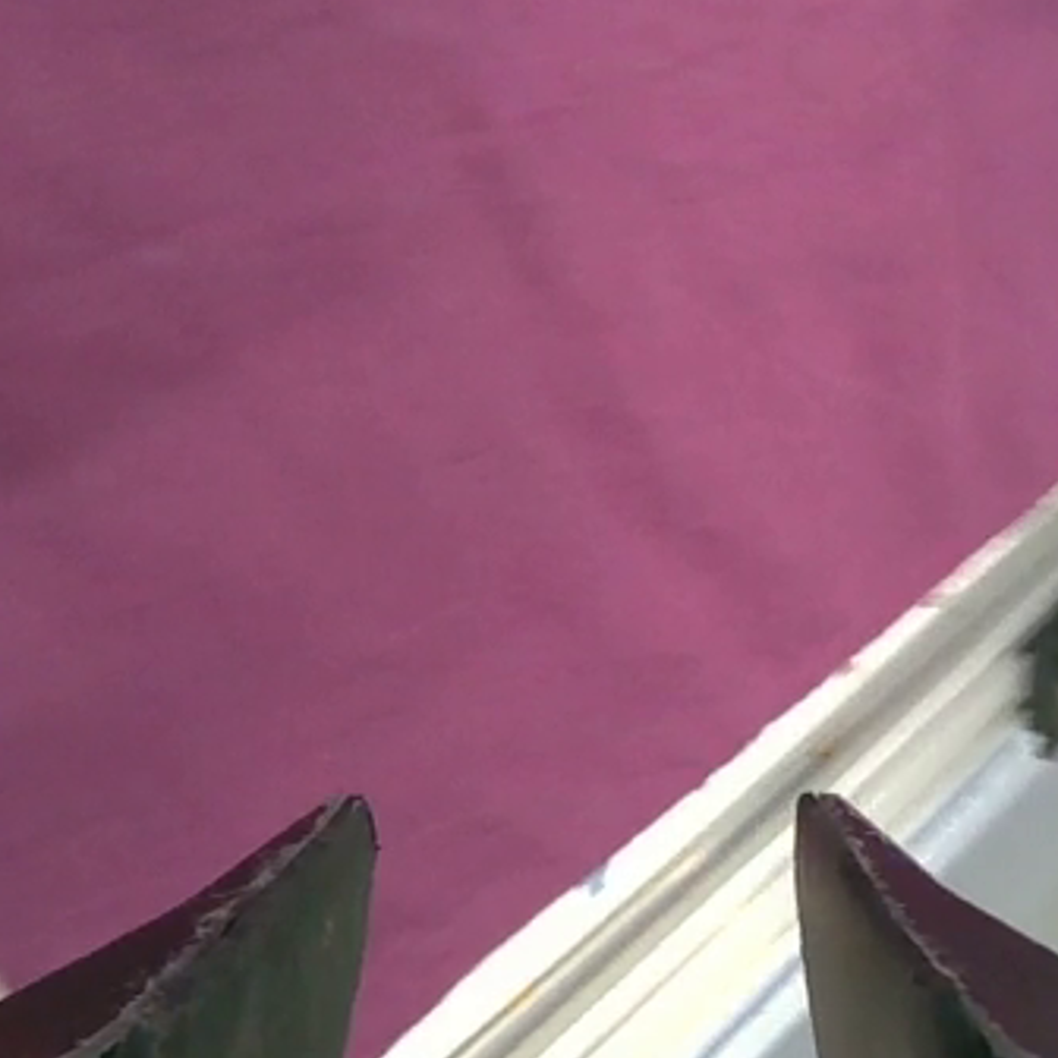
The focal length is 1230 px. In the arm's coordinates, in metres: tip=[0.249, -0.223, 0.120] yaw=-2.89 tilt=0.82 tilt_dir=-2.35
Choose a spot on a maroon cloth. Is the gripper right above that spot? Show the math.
Maroon cloth: at (278, 322)
Where the gripper would land: (189, 541)
Gap right in the picture: about 0.022 m
Gap up in the picture: about 0.036 m
Picture right, in the arm's axes = (cos(yaw), sin(yaw)) = (cos(-2.89), sin(-2.89)) = (-0.969, -0.249)
Picture up, in the arm's axes = (-sin(yaw), cos(yaw)) = (0.249, -0.969)
Move = gap right * picture right + gap up * picture up = 0.022 * (-0.969, -0.249) + 0.036 * (0.249, -0.969) = (-0.012, -0.040) m
New position = tip + move = (0.249, -0.223) + (-0.012, -0.040) = (0.237, -0.263) m
Length of the move = sqrt((-0.012)^2 + (-0.040)^2) = 0.042 m
Lined up (within 0.02 m)? 0.042 >= 0.02, so no
